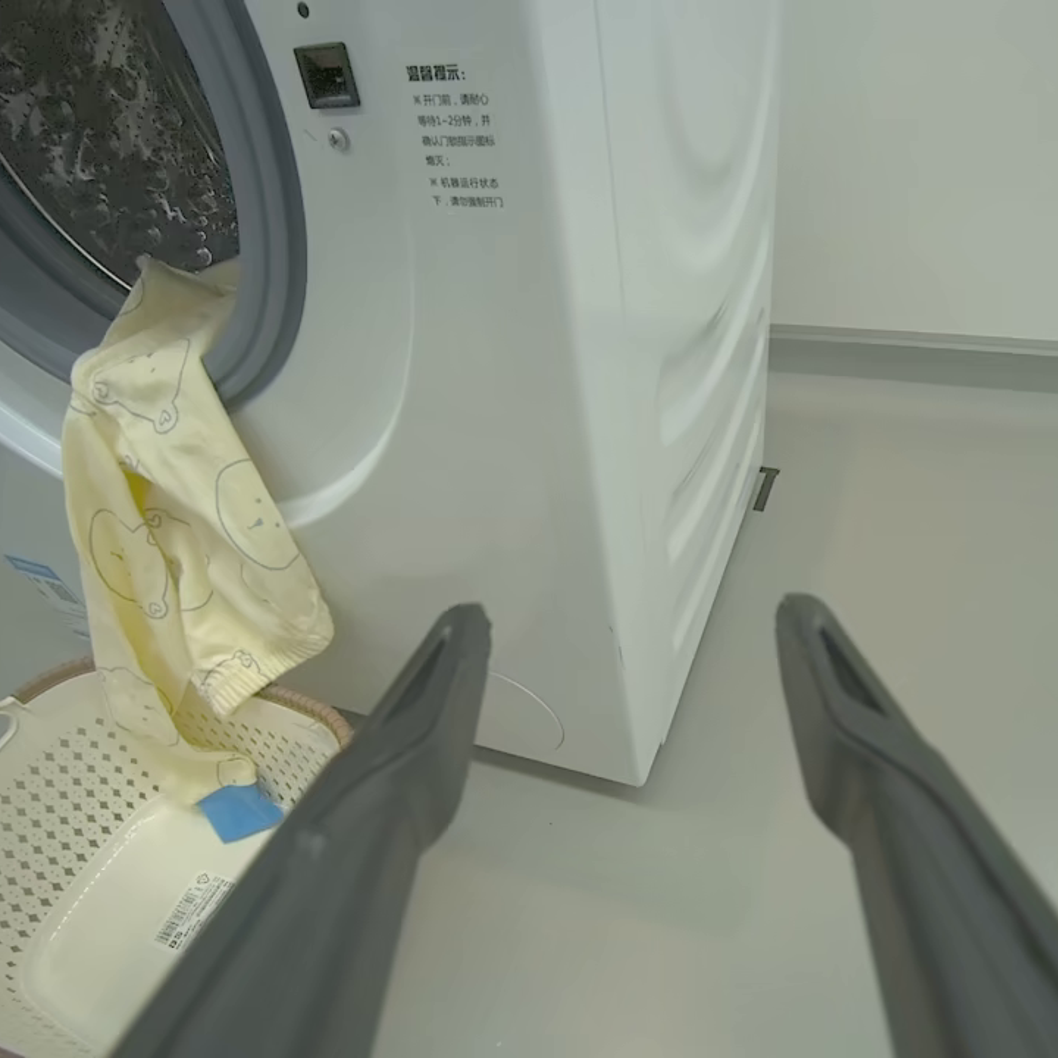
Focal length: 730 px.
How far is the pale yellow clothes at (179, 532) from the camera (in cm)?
45.0
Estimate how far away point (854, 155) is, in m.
0.761
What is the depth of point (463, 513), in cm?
38.2
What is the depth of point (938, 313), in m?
0.846
